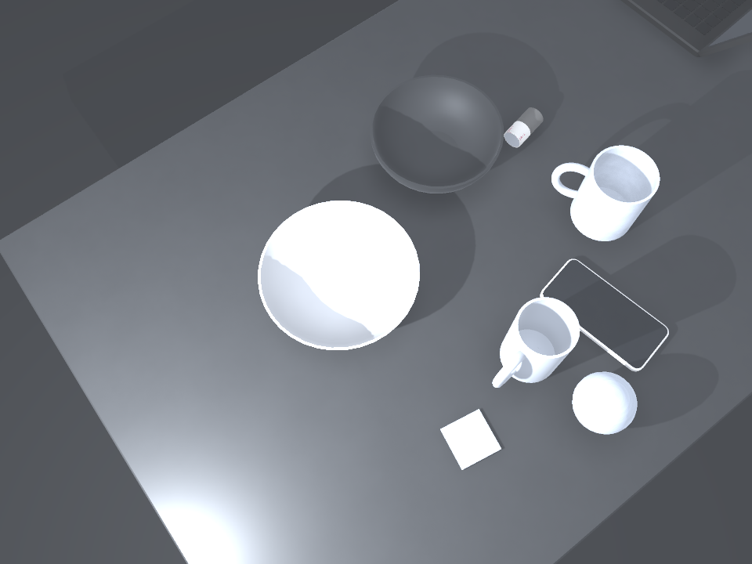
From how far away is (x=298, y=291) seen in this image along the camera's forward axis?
33.00 inches

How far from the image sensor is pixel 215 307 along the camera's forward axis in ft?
2.755

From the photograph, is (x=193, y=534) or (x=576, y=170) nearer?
(x=193, y=534)

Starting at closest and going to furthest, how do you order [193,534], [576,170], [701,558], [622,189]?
[193,534] < [576,170] < [622,189] < [701,558]

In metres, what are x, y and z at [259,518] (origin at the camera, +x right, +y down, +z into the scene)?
(-0.124, 0.253, 0.750)

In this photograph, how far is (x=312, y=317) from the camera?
827 mm

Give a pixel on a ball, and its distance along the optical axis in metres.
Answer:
(604,403), 0.726 metres

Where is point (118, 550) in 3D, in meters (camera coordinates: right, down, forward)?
(-0.535, 0.558, 1.457)

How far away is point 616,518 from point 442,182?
0.945m

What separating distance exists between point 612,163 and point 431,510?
0.454 m

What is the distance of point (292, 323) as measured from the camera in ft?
2.628

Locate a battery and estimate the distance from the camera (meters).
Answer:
(523, 127), 0.898 meters

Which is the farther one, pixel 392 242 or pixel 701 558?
pixel 701 558

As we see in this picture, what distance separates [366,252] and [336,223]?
0.051 m

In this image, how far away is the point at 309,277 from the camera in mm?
847

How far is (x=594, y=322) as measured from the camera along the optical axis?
818mm

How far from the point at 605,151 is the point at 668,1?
342 mm

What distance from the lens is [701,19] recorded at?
97.4 cm

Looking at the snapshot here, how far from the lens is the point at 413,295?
780 millimetres
